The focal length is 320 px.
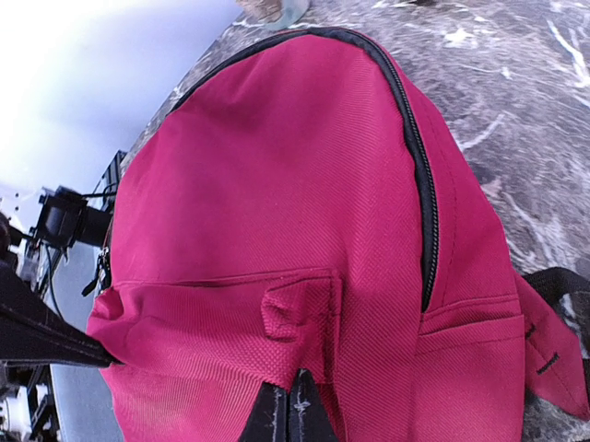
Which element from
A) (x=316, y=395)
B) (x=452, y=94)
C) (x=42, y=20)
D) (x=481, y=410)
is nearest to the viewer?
(x=316, y=395)

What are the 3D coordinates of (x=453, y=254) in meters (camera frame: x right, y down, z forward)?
(0.074, 0.015, 0.127)

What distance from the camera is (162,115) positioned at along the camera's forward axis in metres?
0.521

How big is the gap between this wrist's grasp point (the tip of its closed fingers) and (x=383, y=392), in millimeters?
38

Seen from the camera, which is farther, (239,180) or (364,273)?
(239,180)

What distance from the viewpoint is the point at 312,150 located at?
15.7cm

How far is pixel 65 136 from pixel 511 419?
2.440ft

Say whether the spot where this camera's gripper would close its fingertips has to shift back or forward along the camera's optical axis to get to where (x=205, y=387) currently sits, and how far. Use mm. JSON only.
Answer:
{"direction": "forward", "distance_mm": 29}

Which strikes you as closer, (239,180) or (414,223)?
(414,223)

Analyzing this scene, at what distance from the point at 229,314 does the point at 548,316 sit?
6.49 inches

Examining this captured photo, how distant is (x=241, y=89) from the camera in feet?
0.689

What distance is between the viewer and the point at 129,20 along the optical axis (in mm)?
436

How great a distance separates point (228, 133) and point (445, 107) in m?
0.170

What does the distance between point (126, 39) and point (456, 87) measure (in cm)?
53.8

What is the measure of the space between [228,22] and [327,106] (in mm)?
509

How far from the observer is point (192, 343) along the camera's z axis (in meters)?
0.117

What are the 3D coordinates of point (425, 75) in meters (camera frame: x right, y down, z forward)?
(0.122, -0.128, 0.238)

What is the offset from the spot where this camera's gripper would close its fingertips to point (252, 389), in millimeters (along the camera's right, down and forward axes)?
(-13, 10, 11)

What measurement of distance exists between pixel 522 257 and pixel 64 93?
0.698 metres

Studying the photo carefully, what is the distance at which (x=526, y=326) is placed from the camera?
13.0 centimetres

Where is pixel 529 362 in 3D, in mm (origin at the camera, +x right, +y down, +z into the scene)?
(132, 77, 124)

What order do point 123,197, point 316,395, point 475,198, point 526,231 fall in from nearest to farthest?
point 316,395 < point 475,198 < point 526,231 < point 123,197

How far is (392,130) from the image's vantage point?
0.421ft

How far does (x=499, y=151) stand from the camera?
0.187 metres

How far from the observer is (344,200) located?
0.135m

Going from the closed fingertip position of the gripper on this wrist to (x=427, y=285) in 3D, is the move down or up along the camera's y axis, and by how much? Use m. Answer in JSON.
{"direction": "up", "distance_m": 0.026}
